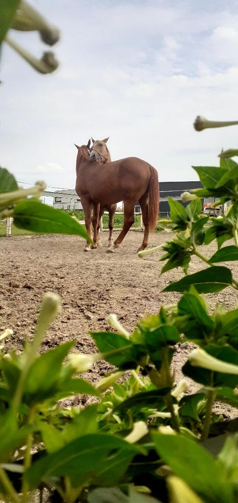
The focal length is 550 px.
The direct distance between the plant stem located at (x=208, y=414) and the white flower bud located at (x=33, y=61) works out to 261 millimetres.
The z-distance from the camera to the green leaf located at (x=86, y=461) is 341 millimetres.
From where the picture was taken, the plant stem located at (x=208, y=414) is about 365 millimetres away.
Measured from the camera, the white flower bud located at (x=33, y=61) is 358 millimetres away.
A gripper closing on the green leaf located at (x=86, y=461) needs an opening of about 30 millimetres.
